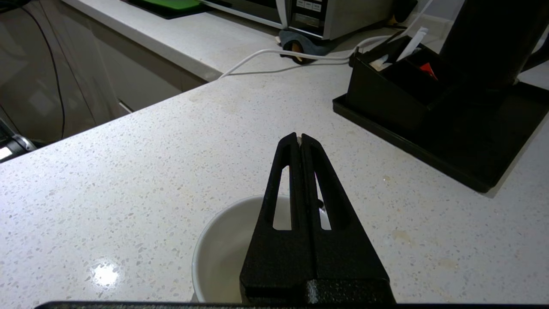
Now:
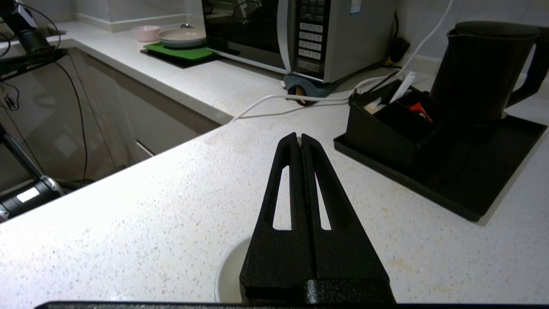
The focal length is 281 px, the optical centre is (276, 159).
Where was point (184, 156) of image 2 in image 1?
[166, 114]
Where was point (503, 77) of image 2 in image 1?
[526, 36]
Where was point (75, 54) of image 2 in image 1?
[46, 0]
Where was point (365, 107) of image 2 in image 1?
[371, 64]
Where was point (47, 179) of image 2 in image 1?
[20, 138]
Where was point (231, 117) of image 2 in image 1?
[220, 74]
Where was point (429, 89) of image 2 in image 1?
[437, 51]
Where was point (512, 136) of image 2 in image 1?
[523, 104]
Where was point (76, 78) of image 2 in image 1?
[48, 28]
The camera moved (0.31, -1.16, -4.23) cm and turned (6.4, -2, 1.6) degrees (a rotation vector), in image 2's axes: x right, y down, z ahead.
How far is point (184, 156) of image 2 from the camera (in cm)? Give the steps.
In image 1: (166, 114)
Lens distortion: small
Without the rotation = (166, 114) rotated by (-6.4, 2, -1.6) degrees = (178, 149)
Shift in y = 149 - 156 = -7 px, too small to triangulate
Estimated depth ≈ 47.7 cm
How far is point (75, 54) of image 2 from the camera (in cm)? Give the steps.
In image 1: (46, 0)
Lens distortion: small
Without the rotation = (46, 0) rotated by (-6.4, 2, -1.6) degrees = (70, 48)
Shift in y = 48 - 54 = -6 px, too small to triangulate
Estimated depth ≈ 123.2 cm
